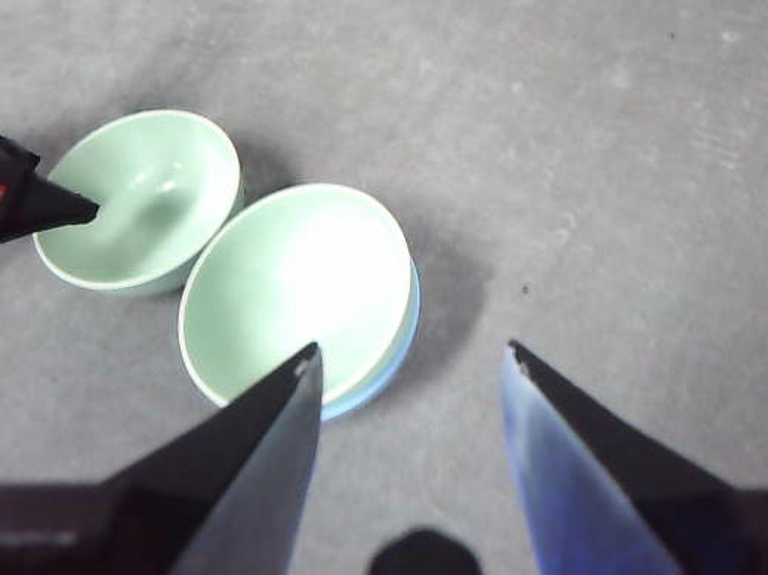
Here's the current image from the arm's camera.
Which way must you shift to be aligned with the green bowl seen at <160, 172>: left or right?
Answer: left
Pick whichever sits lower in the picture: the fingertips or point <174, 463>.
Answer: point <174, 463>
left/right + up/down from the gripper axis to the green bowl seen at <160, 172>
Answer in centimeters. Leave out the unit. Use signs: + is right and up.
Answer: [-18.4, -6.4]
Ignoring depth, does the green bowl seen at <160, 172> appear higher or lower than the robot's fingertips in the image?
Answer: higher
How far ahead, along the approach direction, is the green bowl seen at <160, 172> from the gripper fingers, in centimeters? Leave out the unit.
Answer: 35.4
